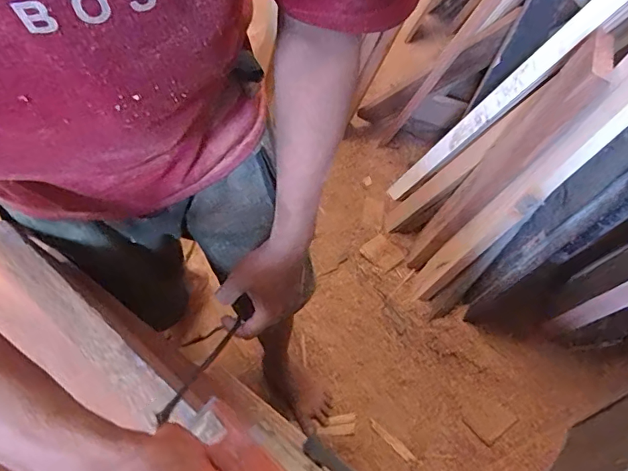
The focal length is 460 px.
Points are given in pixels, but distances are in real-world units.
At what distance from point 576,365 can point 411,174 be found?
0.702 m

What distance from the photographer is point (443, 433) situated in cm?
107.3

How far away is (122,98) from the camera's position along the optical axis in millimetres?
285

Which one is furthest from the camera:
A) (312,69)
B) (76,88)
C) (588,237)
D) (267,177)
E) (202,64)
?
(588,237)

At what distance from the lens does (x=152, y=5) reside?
0.231 metres

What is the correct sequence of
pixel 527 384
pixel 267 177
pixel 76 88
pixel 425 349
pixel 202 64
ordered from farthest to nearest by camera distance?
1. pixel 425 349
2. pixel 527 384
3. pixel 267 177
4. pixel 202 64
5. pixel 76 88

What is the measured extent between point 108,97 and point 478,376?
1.041m

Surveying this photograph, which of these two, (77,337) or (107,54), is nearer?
(107,54)

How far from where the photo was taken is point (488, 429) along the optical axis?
102.0cm

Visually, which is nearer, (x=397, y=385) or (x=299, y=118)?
(x=299, y=118)

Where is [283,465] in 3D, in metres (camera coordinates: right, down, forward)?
(-0.018, 0.155, 0.320)

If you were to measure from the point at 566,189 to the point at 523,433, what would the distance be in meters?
0.566

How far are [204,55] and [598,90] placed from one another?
59.5 centimetres

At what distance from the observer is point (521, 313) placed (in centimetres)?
114.7

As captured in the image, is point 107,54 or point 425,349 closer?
point 107,54

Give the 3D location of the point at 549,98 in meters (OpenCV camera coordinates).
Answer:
(0.412, -0.239, 0.749)

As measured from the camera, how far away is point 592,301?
33.48 inches

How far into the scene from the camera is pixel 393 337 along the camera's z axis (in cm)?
121.9

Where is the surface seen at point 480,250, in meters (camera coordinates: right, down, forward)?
(0.371, 0.034, 0.980)

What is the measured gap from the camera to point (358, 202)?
1491 millimetres

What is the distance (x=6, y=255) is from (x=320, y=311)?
2.851 ft

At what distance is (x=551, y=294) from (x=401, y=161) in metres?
0.713

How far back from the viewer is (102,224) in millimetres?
590
